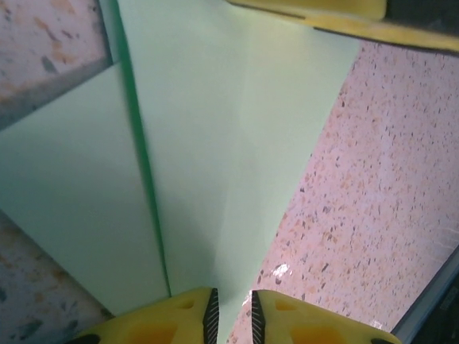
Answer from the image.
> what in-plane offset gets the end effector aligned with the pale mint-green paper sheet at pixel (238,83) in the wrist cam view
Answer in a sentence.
The horizontal and vertical correction to target the pale mint-green paper sheet at pixel (238,83) is 0.0 in right and 2.4 in up.
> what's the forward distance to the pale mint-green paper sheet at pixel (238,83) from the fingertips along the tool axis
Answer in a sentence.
The axial distance from the jaws to the pale mint-green paper sheet at pixel (238,83) is 1.0 in.
